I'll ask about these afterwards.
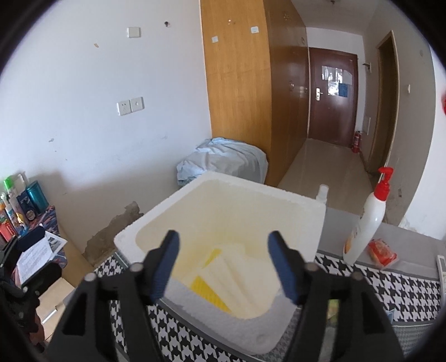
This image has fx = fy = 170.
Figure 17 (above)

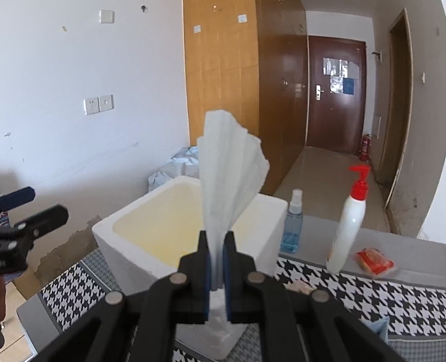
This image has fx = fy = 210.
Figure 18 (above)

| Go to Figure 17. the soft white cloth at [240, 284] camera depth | 240 mm |
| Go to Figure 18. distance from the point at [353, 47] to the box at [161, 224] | 3883 mm |
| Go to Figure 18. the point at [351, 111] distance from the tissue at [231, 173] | 3766 mm |
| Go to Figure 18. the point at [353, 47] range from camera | 2452 mm |
